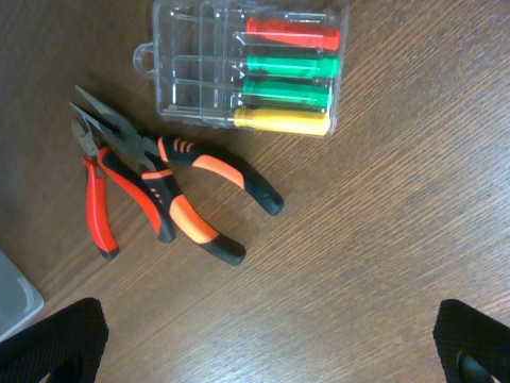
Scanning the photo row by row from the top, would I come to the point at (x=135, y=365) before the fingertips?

no

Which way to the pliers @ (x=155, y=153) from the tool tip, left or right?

left

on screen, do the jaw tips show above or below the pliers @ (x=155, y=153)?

below

